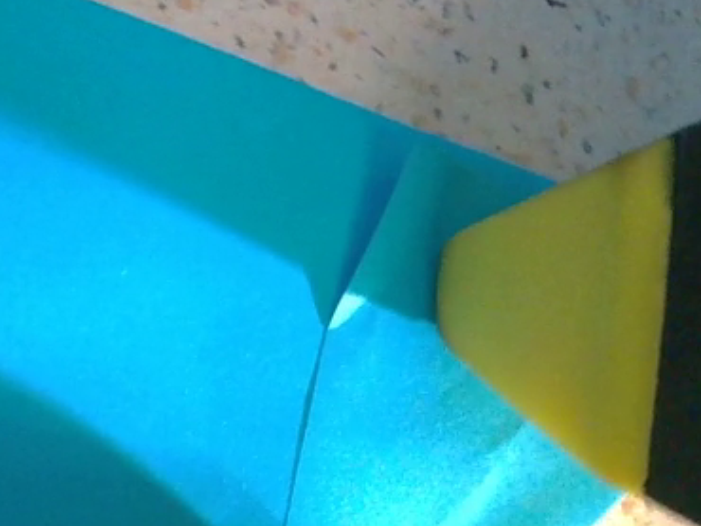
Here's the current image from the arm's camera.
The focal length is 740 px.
In this picture, how far from the camera is pixel (89, 205), in cm? 9.1 cm
Camera-to-pixel (2, 468) range, in cm? 8.2 cm
How far from the camera would you say the paper near (74, 313) is, in cm? 8.8 cm
What's the depth to pixel (457, 369), in cm? 10.5 cm
